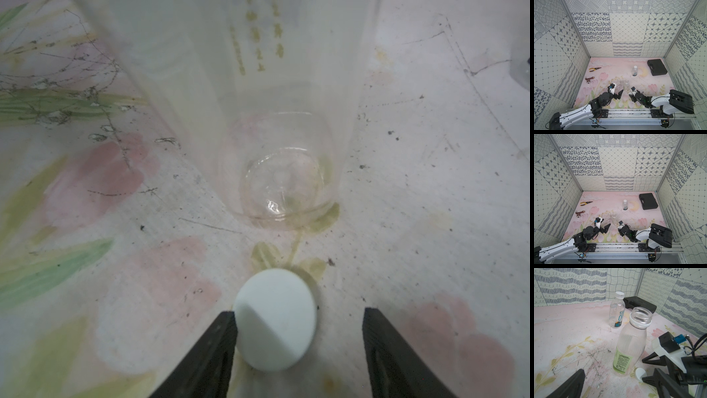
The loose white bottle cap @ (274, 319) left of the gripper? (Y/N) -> Y
